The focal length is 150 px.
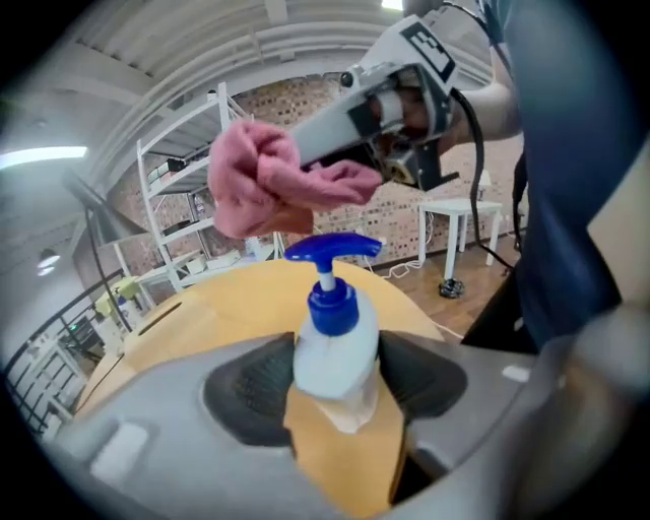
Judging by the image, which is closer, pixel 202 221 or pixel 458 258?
pixel 202 221

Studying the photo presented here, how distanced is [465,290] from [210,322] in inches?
66.12

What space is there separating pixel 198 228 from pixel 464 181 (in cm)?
277.8

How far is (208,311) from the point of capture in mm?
285

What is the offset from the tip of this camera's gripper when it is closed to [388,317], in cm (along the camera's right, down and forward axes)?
(9.3, 5.5, 14.7)

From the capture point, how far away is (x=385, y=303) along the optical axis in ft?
0.957

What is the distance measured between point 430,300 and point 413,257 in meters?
0.732

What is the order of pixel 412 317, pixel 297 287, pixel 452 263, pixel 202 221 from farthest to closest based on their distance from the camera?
pixel 452 263 > pixel 202 221 > pixel 297 287 > pixel 412 317

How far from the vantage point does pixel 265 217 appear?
6.3 cm

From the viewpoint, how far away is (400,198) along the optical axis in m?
1.500

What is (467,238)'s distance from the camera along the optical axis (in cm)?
168.4

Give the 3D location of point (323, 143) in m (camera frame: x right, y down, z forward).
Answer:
(-0.005, -0.065, 0.075)

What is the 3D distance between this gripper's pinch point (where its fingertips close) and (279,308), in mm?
272

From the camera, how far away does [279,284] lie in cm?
44.2

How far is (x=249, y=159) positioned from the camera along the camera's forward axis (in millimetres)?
52

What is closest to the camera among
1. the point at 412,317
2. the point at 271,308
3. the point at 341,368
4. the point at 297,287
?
the point at 341,368

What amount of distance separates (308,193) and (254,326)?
0.327m

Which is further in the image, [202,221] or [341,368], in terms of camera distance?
[202,221]

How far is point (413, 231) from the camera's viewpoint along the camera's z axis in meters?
1.645

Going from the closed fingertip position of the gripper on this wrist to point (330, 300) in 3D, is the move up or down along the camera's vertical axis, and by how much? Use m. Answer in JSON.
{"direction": "up", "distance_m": 0.030}

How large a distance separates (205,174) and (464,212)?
7.096 ft

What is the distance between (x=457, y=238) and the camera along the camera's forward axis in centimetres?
168.4

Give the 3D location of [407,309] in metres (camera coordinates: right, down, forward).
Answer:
(0.142, 0.098, 0.263)

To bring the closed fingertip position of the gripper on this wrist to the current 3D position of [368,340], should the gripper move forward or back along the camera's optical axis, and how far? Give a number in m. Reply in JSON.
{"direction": "back", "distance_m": 0.022}

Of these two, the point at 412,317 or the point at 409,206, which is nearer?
the point at 412,317

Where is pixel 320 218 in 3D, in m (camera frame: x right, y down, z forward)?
(-0.119, -0.388, 1.503)

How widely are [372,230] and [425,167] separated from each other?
1.544m
